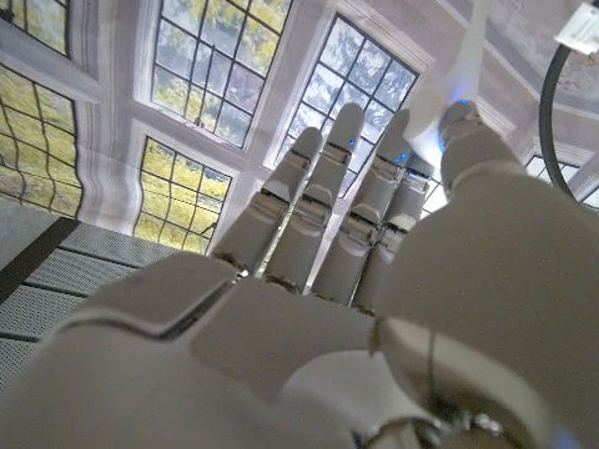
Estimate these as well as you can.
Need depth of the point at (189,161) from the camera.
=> Approximately 60.8 centimeters
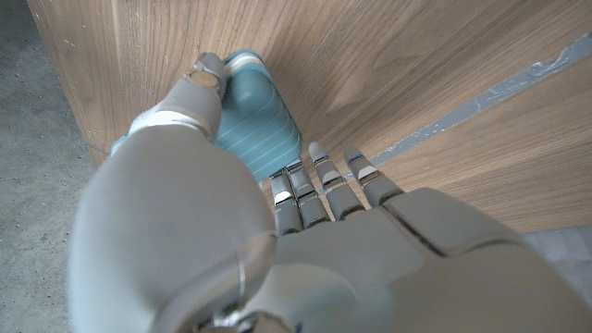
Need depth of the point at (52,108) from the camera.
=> Approximately 69.8 centimeters
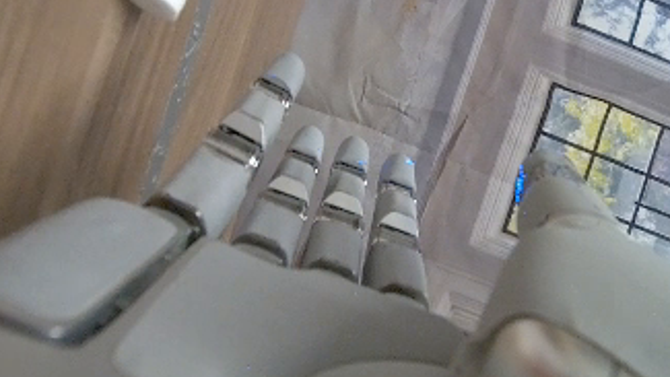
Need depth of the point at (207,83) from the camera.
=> Approximately 30.5 centimeters
